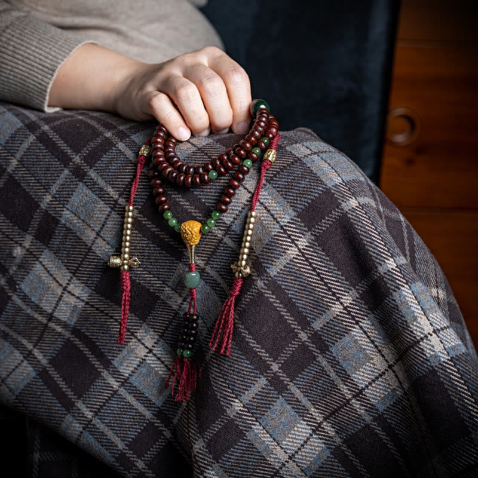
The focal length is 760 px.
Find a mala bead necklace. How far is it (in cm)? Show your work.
Location: (195, 229)
Edges: (171, 391), (252, 102)
Size in pixels = sqrt((252 - 171)**2 + (391 - 102)**2) = 300 px
Real size ~ 22.5 cm
Distance = focal length * real size / size in pixels = 760 * 22.5 / 300 = 57.0 cm
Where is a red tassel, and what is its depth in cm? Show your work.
Location: (226, 319)
Edges: (219, 351), (237, 277)
Size in pixels = sqrt((237 - 219)**2 + (351 - 277)**2) = 76 px
Real size ~ 5.5 cm
Distance = focal length * real size / size in pixels = 760 * 5.5 / 76 = 55.0 cm
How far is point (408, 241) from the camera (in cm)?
58.4
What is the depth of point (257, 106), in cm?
60.6
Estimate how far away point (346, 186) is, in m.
0.55
